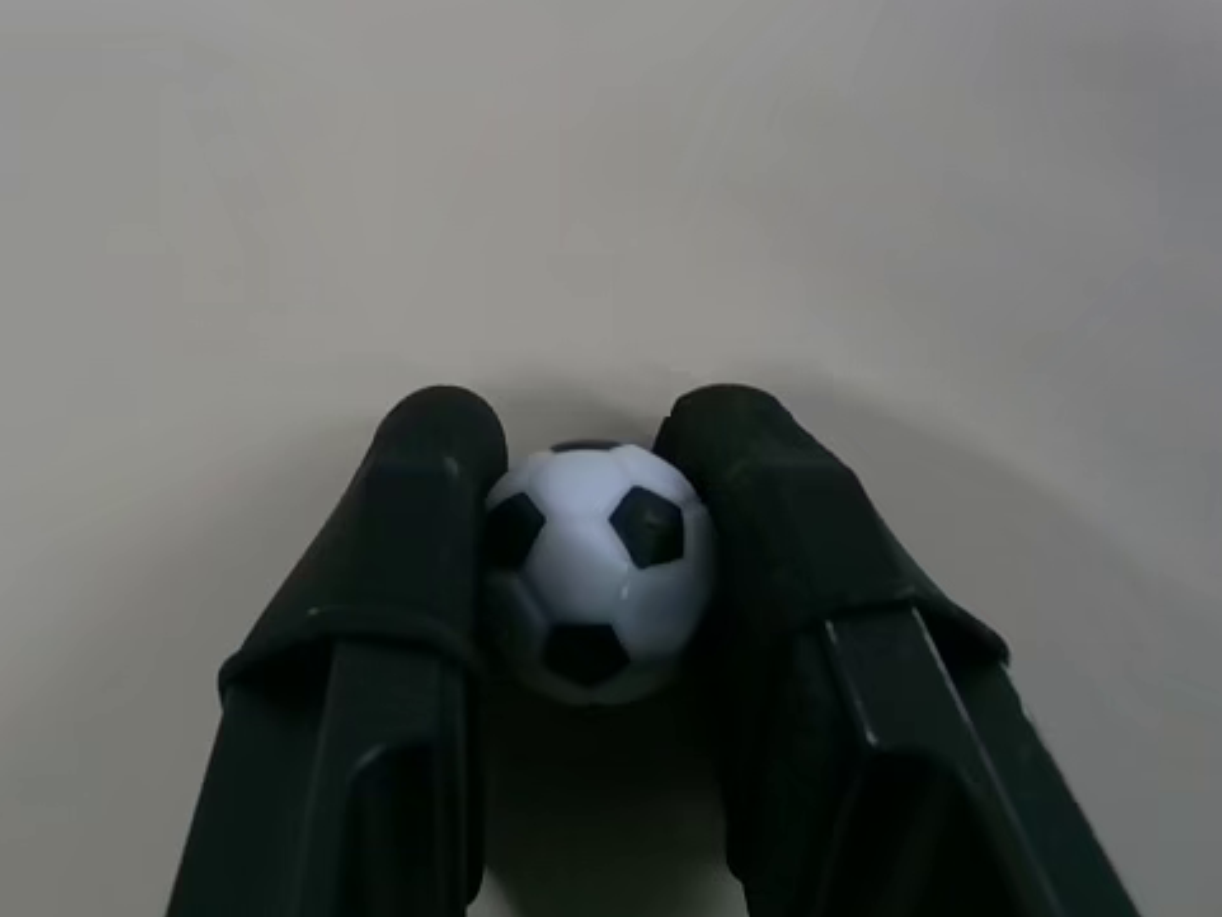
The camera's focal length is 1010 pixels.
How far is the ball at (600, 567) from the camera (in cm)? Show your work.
Physical span ~ 2.0 cm
Opposite edges: (600, 443), (600, 704)
Span in pixels = 704 - 443 = 261 px
Depth = focal length * physical span / span in pixels = 1010 * 2.0 / 261 = 7.7 cm
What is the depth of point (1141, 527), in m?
0.089
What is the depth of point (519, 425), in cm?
9.9
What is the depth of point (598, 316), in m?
0.109
